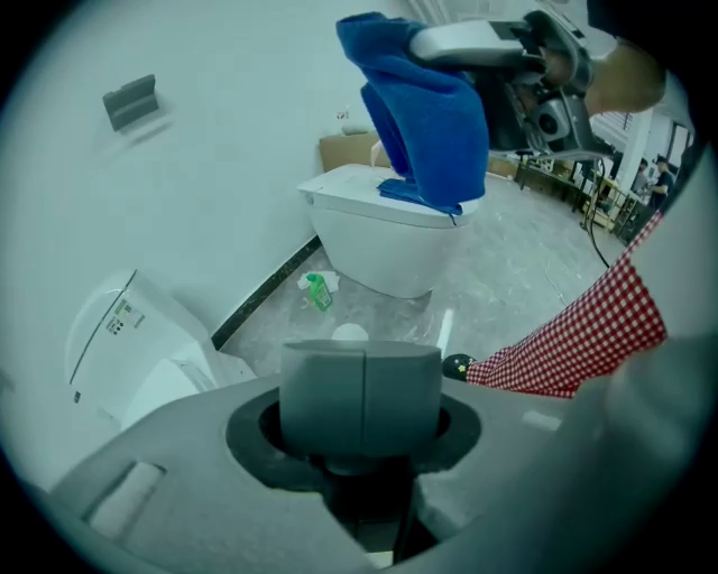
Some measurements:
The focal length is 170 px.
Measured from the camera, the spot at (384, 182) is 551 millimetres away.
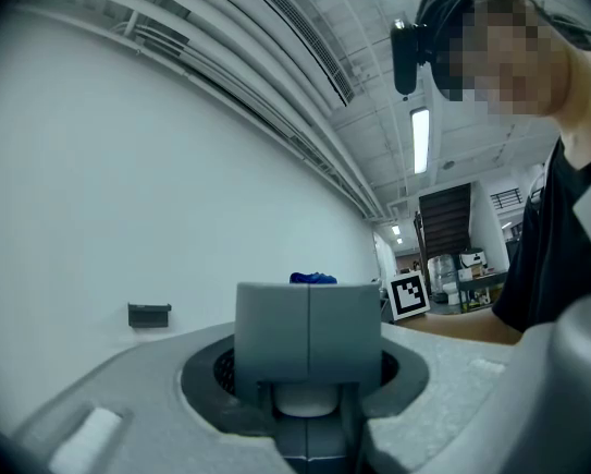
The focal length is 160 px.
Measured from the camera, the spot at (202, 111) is 919 millimetres away.
